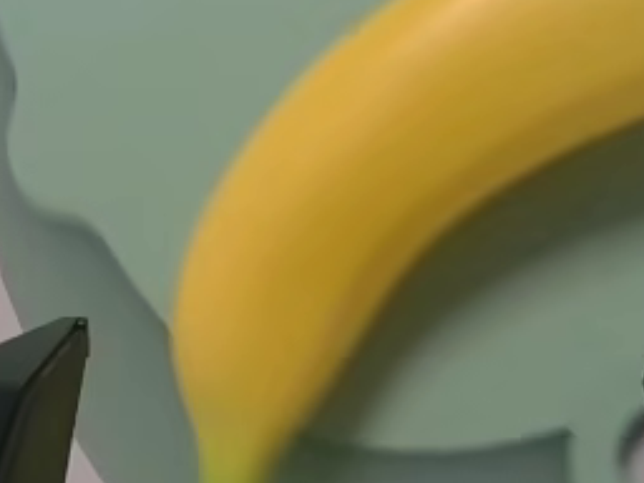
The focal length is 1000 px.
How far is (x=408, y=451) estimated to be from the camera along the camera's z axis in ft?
0.643

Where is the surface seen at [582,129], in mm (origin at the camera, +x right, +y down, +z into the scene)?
(44, -19, 172)

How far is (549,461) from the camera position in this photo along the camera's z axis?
0.184 metres

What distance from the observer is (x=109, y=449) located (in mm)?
223

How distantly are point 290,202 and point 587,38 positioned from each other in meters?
0.056

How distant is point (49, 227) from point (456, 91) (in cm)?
11.1

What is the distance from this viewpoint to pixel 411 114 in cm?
17.1

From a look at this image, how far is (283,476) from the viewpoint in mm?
205

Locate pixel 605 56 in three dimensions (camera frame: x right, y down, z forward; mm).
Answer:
(45, -29, 165)

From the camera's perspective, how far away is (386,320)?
7.81 inches

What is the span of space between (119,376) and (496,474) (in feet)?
0.292

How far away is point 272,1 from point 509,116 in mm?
71

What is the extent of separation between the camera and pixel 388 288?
0.611ft

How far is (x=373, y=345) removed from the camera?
0.199 meters

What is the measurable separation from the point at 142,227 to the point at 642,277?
10.8 centimetres

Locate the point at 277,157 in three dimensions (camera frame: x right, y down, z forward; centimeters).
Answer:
(-0.8, -1.5, 17.9)

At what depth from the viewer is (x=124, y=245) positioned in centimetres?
22.6
